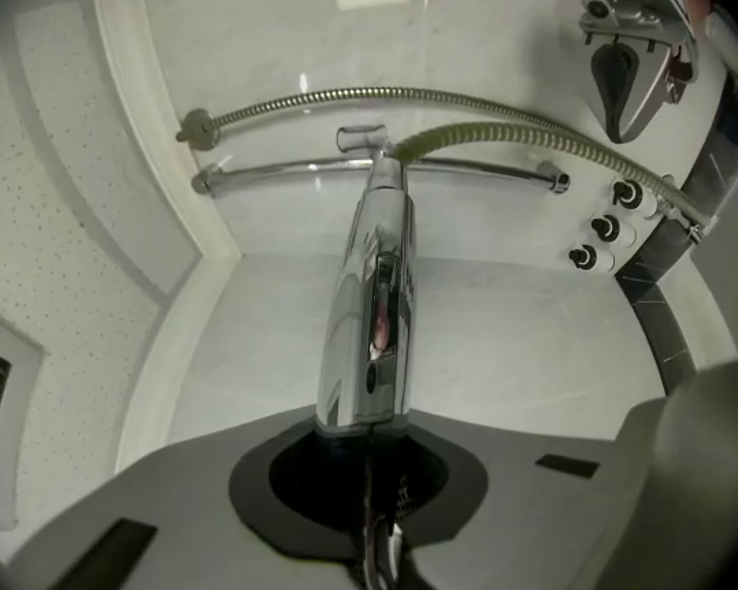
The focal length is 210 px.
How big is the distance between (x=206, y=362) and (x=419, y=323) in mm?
404

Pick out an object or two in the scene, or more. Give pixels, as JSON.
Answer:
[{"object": "chrome shower head handle", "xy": [369, 304]}]

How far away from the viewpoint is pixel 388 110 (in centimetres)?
24.2

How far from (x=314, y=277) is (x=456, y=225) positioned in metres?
0.323

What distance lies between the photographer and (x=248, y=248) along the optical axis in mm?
463

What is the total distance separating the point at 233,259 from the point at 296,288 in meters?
0.202

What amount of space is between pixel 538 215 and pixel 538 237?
68mm

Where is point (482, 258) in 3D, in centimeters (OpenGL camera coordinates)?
(28.3, 9.1, -48.1)

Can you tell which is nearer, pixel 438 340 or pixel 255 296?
pixel 438 340

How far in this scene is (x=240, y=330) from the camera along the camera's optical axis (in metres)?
0.351

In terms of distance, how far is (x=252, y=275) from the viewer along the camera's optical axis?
1.418ft

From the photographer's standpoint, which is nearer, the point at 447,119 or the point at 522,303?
the point at 447,119

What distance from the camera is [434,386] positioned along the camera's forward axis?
309 mm

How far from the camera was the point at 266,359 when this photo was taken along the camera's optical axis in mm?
323

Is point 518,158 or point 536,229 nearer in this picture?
point 518,158

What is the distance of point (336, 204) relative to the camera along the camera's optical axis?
14.83 inches

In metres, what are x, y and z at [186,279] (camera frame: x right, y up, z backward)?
(-0.390, 0.032, -0.351)

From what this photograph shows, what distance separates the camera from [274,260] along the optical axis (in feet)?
1.519
